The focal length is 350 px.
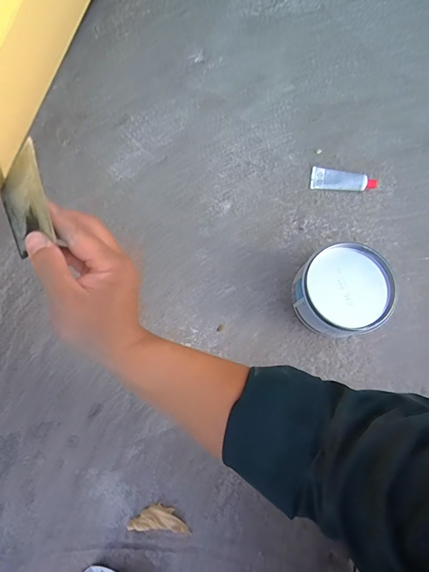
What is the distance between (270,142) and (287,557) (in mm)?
743

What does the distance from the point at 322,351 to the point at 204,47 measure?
0.69 meters

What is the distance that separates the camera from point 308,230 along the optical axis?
2.242 ft

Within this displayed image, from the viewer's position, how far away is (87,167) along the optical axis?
2.285 feet

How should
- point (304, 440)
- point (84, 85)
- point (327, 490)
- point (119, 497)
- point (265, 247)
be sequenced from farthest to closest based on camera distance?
point (84, 85) → point (265, 247) → point (119, 497) → point (304, 440) → point (327, 490)

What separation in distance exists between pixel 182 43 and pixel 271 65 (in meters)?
0.20

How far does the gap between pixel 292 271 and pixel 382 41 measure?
575 mm

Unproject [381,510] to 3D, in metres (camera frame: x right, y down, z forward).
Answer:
(0.113, 0.152, 0.239)

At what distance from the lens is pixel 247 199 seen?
2.274 ft

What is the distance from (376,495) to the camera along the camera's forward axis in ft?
0.80

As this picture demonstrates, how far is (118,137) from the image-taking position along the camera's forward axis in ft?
2.34

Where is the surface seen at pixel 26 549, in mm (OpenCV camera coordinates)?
(-291, 408, 548)

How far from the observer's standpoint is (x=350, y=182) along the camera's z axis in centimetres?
68.3

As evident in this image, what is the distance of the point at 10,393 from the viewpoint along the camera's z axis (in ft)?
1.96

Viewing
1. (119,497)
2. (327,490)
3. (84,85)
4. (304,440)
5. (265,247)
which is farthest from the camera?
(84,85)

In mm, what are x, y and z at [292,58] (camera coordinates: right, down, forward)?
(170, -494, 767)

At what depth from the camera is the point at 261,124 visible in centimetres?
72.6

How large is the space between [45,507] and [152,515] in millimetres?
170

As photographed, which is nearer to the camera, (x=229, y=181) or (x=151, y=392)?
(x=151, y=392)

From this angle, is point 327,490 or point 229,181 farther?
point 229,181

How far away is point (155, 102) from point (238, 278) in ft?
1.36

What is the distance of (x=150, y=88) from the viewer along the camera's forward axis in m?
0.74
